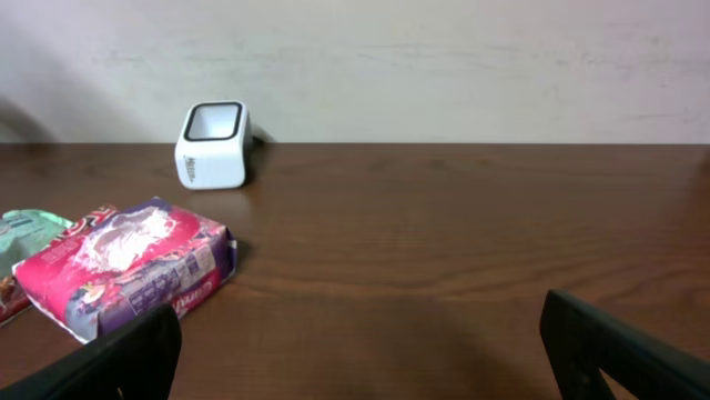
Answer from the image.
Estimate depth: the snack at column 153, row 257. Answer: 11.2 inches
How far apart sideways are the gripper tips and the snack at column 153, row 257, and in what direction? Answer: Left by 6.2 inches
